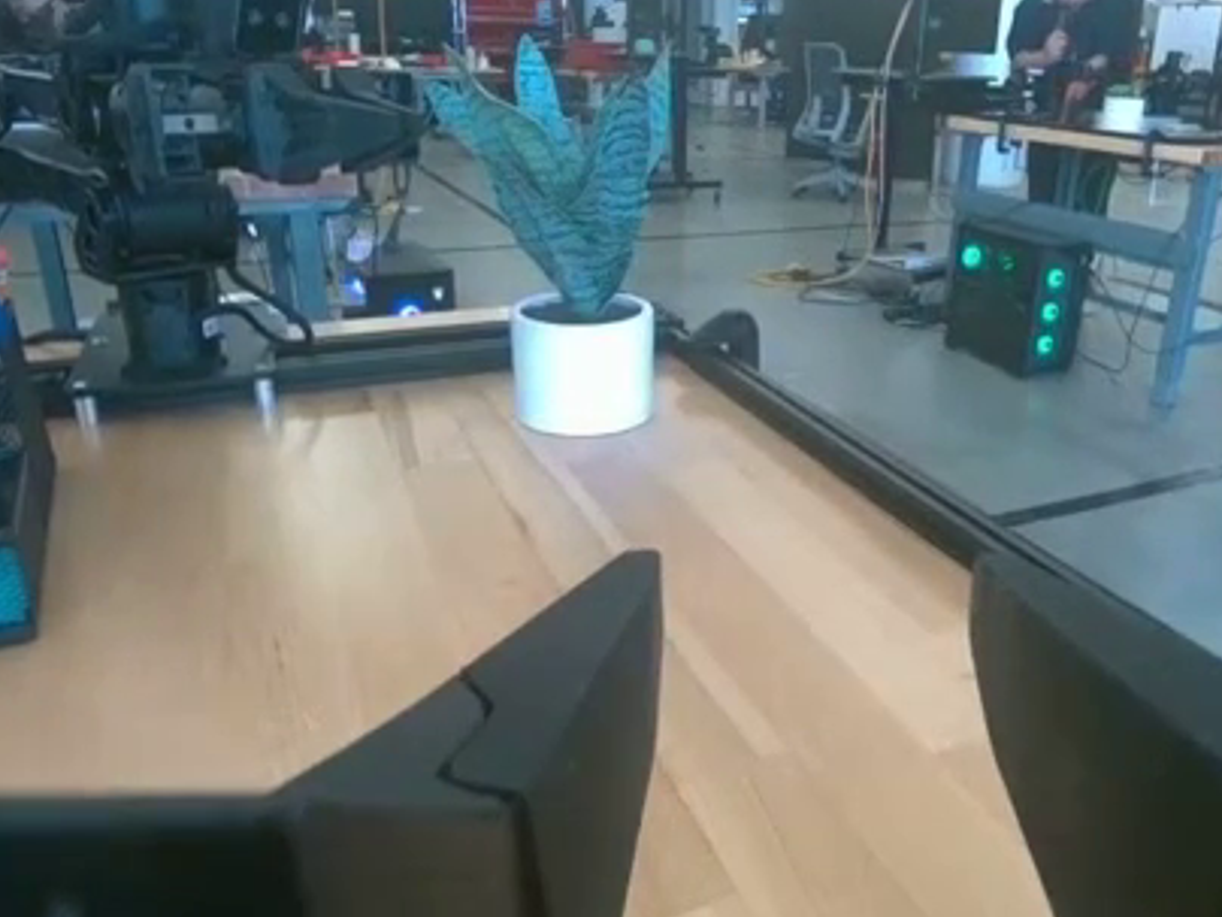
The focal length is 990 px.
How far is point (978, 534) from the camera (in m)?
0.513
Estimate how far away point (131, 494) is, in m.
0.542
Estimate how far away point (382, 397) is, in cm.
70.1
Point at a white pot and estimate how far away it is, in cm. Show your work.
Location: (588, 361)
Edge pixels: (512, 364), (651, 364)
Apparent span = 651 − 512 = 139 px
Actual span ≈ 9.1 cm
Depth = focal length × actual span ÷ apparent span = 990 × 9.1 ÷ 139 = 64.8 cm
